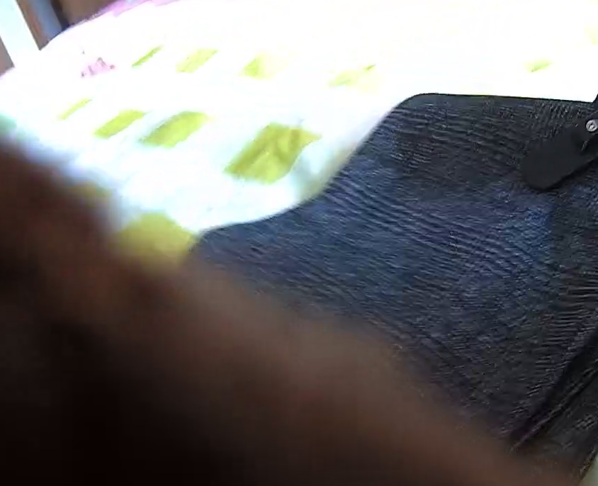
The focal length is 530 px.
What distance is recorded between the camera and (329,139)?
1.156 ft

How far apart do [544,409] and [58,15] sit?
2922mm

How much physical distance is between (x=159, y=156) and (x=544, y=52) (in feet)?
1.061

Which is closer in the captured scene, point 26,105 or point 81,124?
point 81,124

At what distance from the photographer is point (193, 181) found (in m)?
0.358

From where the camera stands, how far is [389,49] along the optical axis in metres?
0.441

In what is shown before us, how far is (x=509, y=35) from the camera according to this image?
43.1cm

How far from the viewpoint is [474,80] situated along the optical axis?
367 millimetres

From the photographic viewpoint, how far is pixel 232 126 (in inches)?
15.91

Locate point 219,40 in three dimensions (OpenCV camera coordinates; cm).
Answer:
(-8.8, -23.2, 56.8)

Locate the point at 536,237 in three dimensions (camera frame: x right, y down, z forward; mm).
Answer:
(92, -5, 193)

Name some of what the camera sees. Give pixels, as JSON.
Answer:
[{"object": "dark grey woven pants", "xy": [489, 270]}]

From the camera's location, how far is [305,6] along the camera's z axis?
61.2 cm

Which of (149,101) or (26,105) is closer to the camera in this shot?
(149,101)

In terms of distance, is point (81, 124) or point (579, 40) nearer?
point (579, 40)

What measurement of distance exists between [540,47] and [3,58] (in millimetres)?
2235

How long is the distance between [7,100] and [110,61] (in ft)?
0.709

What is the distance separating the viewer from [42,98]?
0.648 meters
